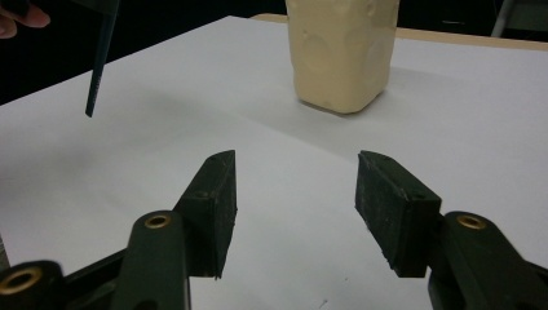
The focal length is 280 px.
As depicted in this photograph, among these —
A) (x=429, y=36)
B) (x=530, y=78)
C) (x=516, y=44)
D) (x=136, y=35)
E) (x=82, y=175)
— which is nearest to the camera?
(x=82, y=175)

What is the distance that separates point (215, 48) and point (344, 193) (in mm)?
383

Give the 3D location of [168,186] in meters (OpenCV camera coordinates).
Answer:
(-0.089, 0.028, 0.240)

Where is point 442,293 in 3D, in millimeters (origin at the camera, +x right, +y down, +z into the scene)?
(41, 34, 67)

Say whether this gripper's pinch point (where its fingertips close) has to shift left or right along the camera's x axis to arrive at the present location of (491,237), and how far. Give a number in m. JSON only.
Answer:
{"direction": "right", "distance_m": 0.040}

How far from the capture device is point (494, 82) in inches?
11.49

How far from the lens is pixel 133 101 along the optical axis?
0.373m

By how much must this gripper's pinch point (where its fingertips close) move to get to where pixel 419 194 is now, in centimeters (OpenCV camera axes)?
(2.9, 0.4, -4.0)

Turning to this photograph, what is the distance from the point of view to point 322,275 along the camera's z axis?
6.48 inches

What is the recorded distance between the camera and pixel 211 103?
0.339 metres

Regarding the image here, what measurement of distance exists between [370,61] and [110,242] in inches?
9.98

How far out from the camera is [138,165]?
10.49 inches

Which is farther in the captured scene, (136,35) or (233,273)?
(136,35)

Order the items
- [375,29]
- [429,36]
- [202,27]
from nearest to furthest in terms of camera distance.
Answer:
[375,29]
[429,36]
[202,27]

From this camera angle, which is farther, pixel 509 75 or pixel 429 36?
pixel 429 36

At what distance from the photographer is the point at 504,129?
23.6cm

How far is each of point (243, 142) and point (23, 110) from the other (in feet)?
1.163

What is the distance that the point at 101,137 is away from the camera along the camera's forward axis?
31.4cm

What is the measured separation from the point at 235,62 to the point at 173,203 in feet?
0.888

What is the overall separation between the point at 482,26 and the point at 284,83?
194.2cm

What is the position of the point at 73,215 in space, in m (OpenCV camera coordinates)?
(-0.164, 0.050, 0.229)

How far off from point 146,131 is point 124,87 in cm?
14.6

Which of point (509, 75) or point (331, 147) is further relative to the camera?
point (509, 75)

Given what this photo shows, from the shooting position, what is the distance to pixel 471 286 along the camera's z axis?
5.3cm

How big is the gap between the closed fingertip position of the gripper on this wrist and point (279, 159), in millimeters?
134

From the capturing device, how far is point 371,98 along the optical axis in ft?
0.913

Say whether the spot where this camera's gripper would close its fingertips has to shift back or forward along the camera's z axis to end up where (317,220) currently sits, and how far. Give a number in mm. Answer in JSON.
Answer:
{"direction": "forward", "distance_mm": 82}
